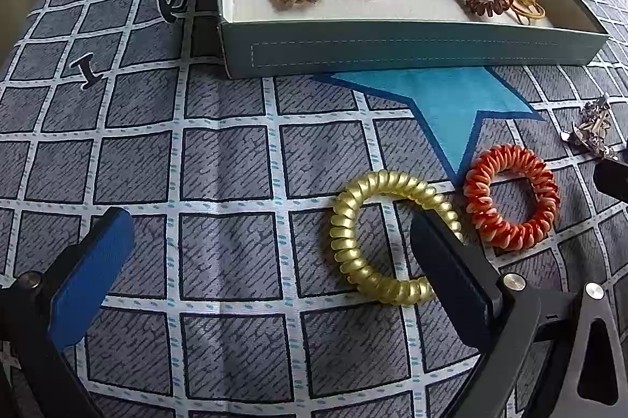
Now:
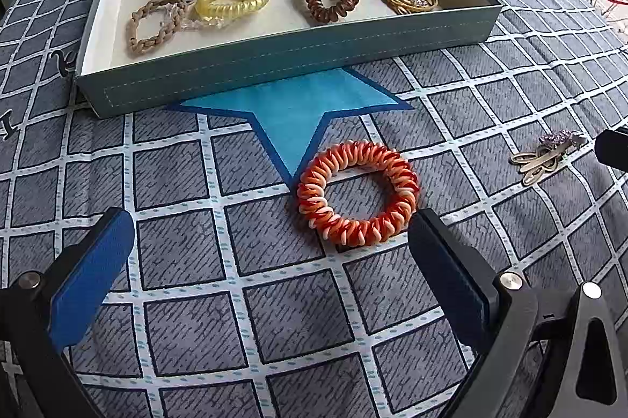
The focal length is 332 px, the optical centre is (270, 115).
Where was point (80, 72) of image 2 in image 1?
[226, 18]
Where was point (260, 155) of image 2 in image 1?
[424, 146]
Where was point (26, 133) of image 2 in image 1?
[116, 83]
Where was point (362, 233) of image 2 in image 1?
[521, 238]
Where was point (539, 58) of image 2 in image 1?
[625, 90]
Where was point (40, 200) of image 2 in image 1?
[142, 172]
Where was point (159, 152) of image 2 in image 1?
[313, 130]
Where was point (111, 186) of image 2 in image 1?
[254, 165]
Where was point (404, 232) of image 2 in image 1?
[543, 240]
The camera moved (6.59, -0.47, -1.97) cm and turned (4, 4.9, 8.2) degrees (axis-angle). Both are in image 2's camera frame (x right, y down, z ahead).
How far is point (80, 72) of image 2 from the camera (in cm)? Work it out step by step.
Same point in image 1: (226, 18)
Lens distortion: too large to triangulate
Depth by eye: about 15.8 cm
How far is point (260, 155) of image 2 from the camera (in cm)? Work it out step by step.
Same point in image 1: (424, 146)
Lens distortion: too large to triangulate
Depth by eye: about 16.4 cm
